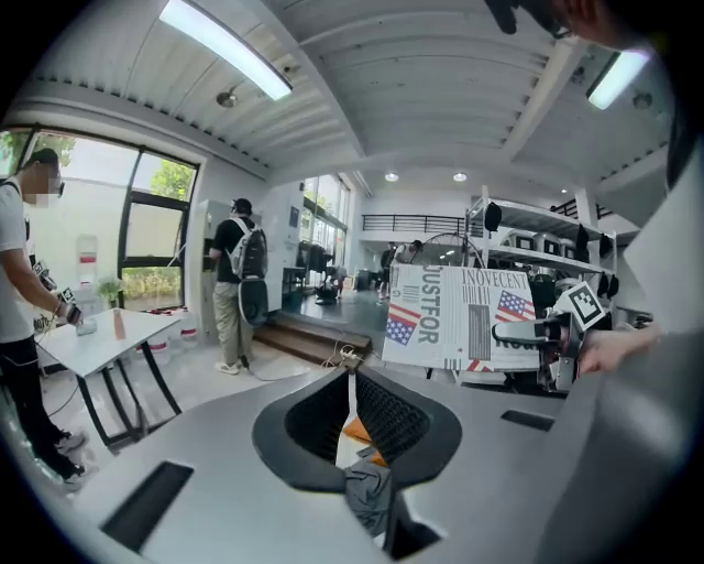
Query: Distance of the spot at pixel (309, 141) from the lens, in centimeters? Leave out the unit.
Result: 197.5
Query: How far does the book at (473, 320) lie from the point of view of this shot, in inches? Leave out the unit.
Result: 8.5
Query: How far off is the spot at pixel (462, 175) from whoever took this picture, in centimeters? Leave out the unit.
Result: 518.2
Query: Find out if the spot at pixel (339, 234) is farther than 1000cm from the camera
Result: no
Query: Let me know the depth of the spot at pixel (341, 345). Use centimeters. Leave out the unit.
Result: 206.1
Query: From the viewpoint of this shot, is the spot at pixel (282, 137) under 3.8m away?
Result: yes
